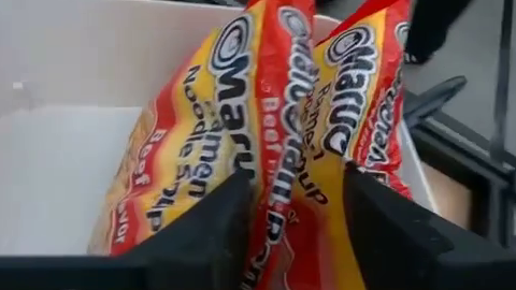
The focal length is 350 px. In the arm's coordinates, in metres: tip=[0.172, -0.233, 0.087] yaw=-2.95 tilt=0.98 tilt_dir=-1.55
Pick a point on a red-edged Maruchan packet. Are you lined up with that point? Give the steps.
Red-edged Maruchan packet: at (352, 103)
Going straight down, the gripper lands at: (300, 180)
Gap right in the image ≈ 0.011 m
Gap up in the image ≈ 0.018 m
Image right, in the arm's axes = (cos(yaw), sin(yaw)) = (cos(-2.95), sin(-2.95)) = (-0.982, -0.190)
Image up, in the arm's axes = (-sin(yaw), cos(yaw)) = (0.190, -0.982)
Move = gap right × image right + gap up × image up = 0.011 × (-0.982, -0.190) + 0.018 × (0.190, -0.982) = (-0.007, -0.020) m
New position = tip + move = (0.172, -0.233) + (-0.007, -0.020) = (0.165, -0.253) m
Length of the move = √((-0.007)² + (-0.020)²) = 0.021 m
Lined up (within 0.02 m)? 0.021 ≥ 0.02, so no
